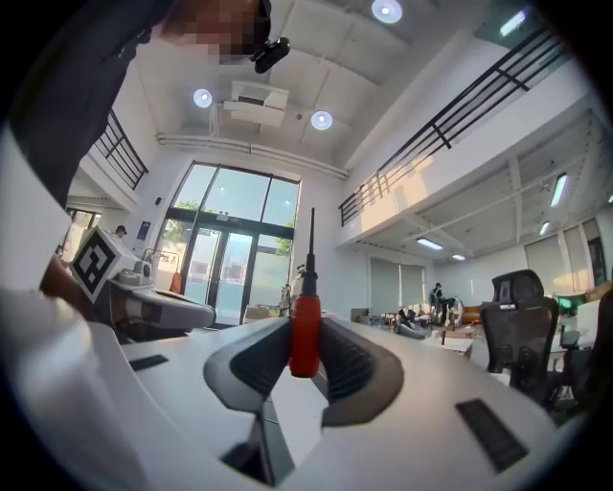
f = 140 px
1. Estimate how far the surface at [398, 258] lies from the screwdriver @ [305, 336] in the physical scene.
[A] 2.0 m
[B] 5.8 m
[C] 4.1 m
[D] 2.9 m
[B]
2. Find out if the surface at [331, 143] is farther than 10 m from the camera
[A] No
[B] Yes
[A]
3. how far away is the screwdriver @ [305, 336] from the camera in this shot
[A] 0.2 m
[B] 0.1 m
[B]
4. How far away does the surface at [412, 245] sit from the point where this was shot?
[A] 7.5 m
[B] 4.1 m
[B]
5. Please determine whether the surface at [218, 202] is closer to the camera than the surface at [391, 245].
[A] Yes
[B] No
[A]
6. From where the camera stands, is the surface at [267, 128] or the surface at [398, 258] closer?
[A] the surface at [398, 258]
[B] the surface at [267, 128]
[B]
